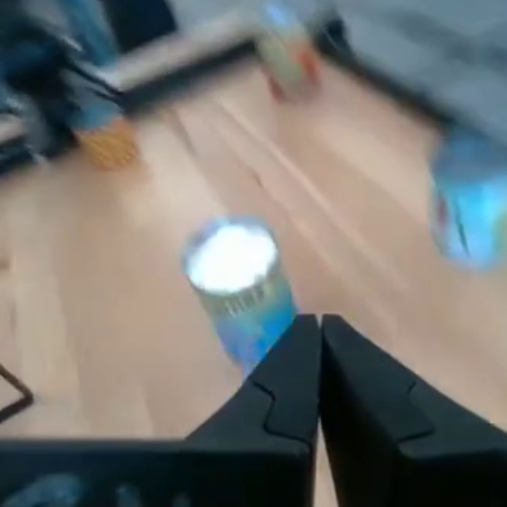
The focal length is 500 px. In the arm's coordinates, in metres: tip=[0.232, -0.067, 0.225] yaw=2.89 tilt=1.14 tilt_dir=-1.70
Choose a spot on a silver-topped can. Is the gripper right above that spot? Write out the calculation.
Silver-topped can: at (233, 272)
Going straight down, the gripper lands: below the image
Gap right in the image ≈ -0.070 m
Gap up in the image ≈ 0.157 m
Image right, in the arm's axes = (cos(yaw), sin(yaw)) = (cos(2.89), sin(2.89)) = (-0.969, 0.249)
Image up, in the arm's axes = (-sin(yaw), cos(yaw)) = (-0.249, -0.969)
Move = gap right · image right + gap up · image up = -0.070 · (-0.969, 0.249) + 0.157 · (-0.249, -0.969) = (0.029, -0.170) m
Target = tip + move = (0.232, -0.067) + (0.029, -0.170) = (0.261, -0.237) m
Length of the move = √(0.029² + (-0.170)²) = 0.172 m
Lined up (within 0.02 m)? 0.172 ≥ 0.02, so no
